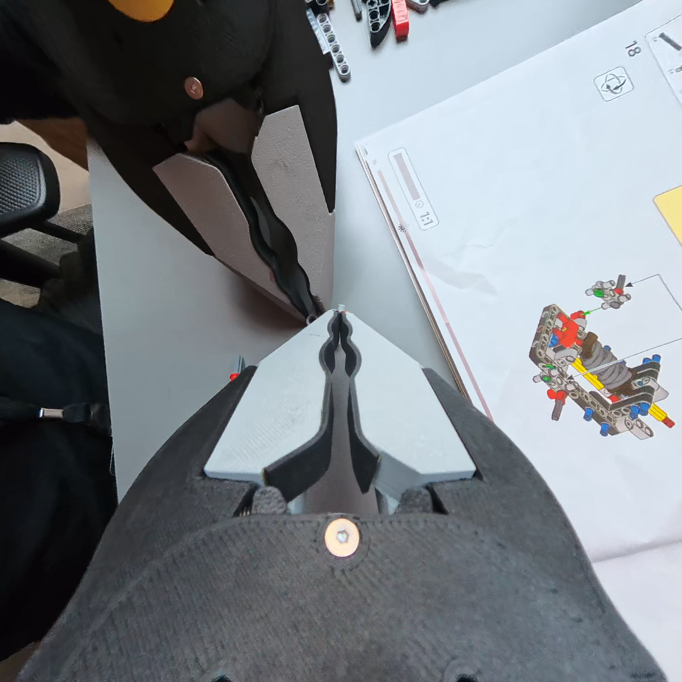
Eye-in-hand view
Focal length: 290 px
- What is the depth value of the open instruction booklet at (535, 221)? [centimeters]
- 16.2 cm
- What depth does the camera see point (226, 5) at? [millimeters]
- 88 mm
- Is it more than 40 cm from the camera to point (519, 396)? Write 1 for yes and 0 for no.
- 0
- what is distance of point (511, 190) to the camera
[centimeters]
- 16.6 cm
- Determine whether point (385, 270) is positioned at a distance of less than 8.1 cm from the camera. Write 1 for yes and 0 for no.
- 0
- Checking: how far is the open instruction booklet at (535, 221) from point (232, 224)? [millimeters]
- 163 mm
